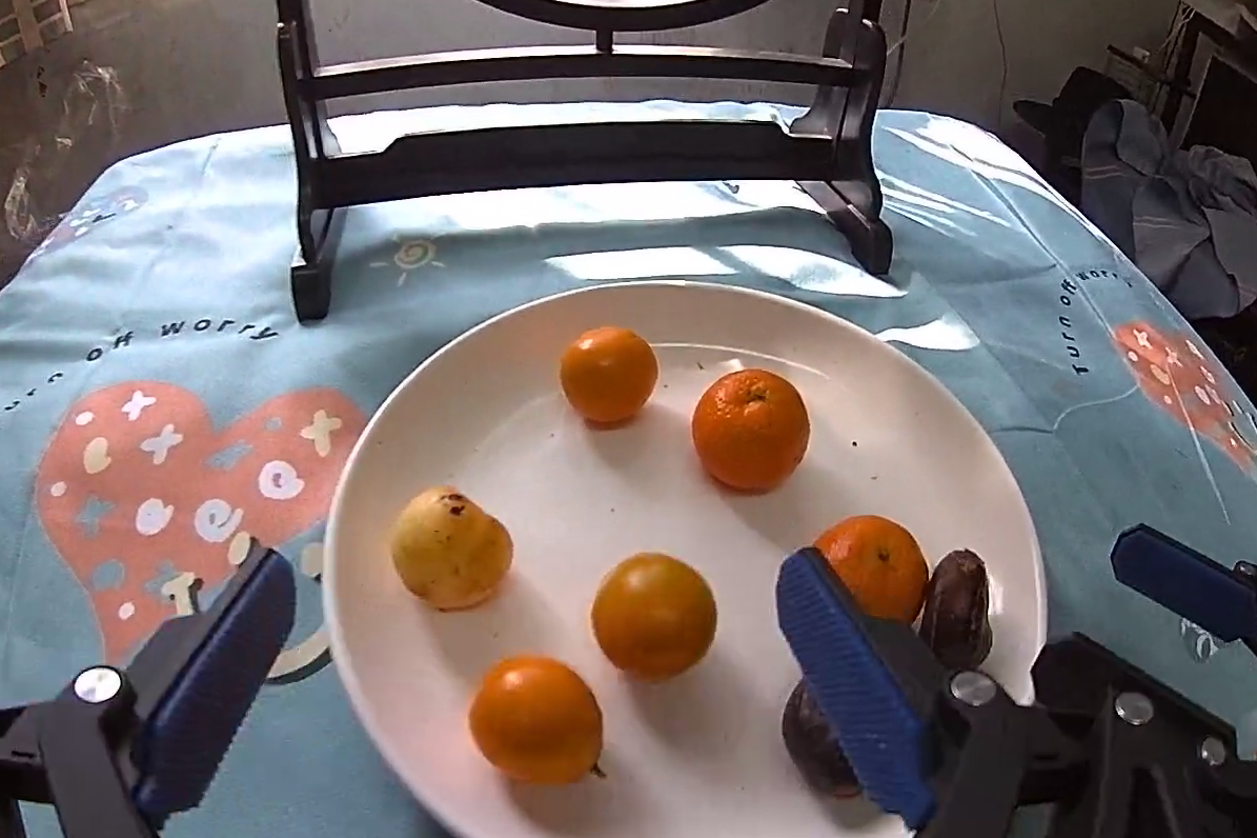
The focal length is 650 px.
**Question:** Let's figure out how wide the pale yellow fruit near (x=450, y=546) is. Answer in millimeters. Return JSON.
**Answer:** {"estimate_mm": 38}

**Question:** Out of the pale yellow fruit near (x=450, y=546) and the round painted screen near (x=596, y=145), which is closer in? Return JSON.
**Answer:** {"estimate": "pale yellow fruit"}

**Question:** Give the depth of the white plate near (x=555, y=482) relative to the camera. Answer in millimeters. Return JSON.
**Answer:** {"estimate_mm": 248}

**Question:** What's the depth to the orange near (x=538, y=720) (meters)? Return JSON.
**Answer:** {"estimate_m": 0.152}

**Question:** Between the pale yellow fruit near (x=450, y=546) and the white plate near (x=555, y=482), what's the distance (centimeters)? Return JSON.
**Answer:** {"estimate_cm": 6.8}

